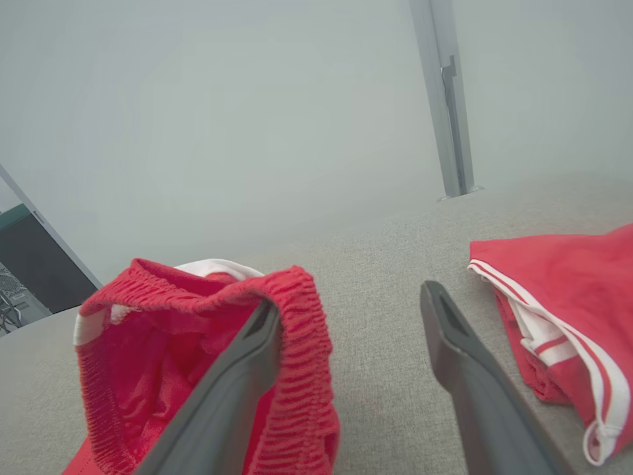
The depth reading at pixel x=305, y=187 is 29.7 in.
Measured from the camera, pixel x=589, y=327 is 6.0 in away.
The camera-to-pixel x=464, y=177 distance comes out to 27.4 in.
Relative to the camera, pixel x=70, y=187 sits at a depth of 32.8 in.
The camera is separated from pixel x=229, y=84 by 26.7 in.
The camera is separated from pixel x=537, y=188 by 14.6 in.
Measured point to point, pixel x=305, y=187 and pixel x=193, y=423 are 27.9 in apart.
